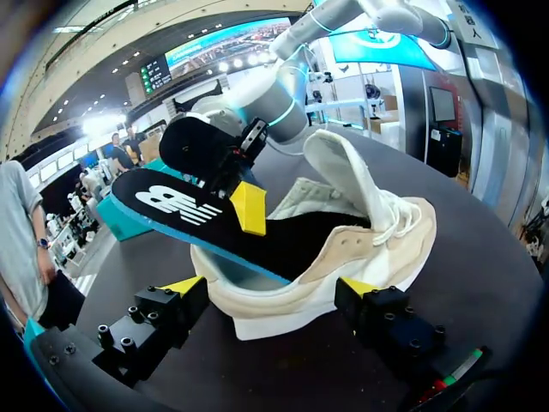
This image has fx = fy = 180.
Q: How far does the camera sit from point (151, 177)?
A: Point (151, 177) sits about 0.101 m away.
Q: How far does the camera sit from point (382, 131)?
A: Point (382, 131) sits about 1.570 m away.
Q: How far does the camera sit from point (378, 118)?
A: Point (378, 118) sits about 1.654 m away.
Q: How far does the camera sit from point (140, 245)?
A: Point (140, 245) sits about 0.376 m away.
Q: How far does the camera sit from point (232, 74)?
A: Point (232, 74) sits about 4.929 m away.
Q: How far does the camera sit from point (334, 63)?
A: Point (334, 63) sits about 3.179 m away.
